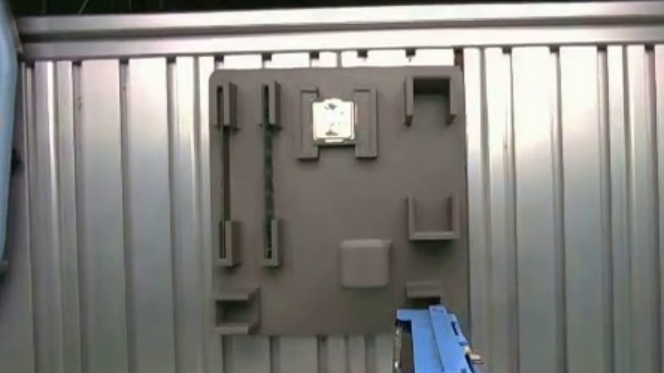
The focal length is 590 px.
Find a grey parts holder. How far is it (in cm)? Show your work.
Pixel: (337, 166)
Endpoints: (336, 69), (342, 333)
Apparent span = √((342 - 336)² + (333 - 69)²) = 264 px
Actual span ≈ 21.5 cm
Distance = focal length · actual span / apparent span = 590 · 21.5 / 264 = 48.0 cm
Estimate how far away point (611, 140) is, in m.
0.490
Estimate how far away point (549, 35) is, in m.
0.490
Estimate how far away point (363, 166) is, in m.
0.479
